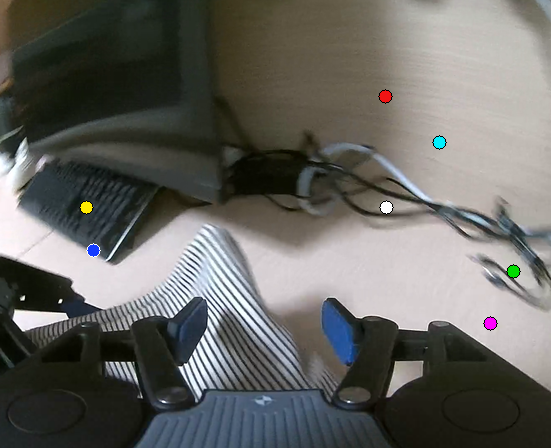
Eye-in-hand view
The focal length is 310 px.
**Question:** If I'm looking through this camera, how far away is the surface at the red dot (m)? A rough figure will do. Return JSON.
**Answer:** {"result_m": 0.35}

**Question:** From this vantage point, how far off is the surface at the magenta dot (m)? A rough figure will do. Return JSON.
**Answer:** {"result_m": 0.23}

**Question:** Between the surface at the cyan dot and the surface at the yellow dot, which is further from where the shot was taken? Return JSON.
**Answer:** {"result": "surface at the yellow dot"}

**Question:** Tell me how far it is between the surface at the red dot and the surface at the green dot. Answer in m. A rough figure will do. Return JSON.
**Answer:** {"result_m": 0.25}

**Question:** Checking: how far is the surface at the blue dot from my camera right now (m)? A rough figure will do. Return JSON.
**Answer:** {"result_m": 0.37}

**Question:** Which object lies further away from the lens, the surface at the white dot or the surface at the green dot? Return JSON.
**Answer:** {"result": "surface at the white dot"}

